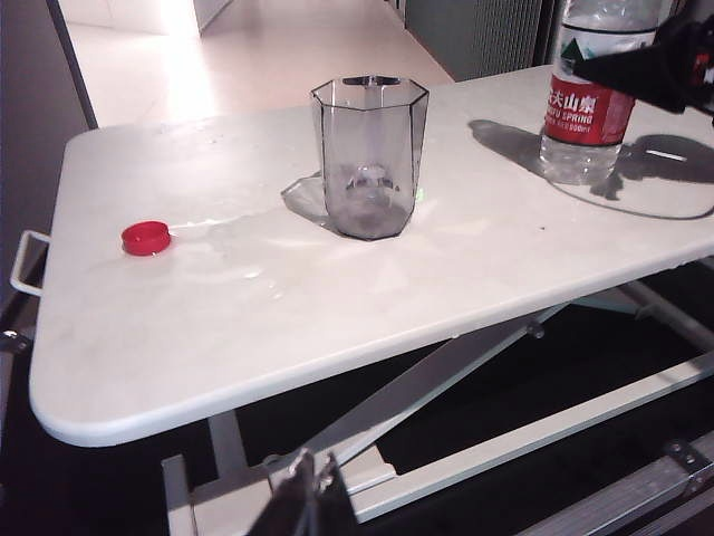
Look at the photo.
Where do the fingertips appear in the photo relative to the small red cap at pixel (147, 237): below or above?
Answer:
Below.
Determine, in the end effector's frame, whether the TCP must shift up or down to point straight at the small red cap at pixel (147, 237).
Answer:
Down.
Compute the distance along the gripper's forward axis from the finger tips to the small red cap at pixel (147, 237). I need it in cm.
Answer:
27.8 cm.
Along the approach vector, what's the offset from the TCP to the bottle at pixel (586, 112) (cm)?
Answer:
36.1 cm.
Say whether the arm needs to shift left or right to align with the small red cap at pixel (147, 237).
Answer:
Left.
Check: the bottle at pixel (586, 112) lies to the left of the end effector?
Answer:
No.
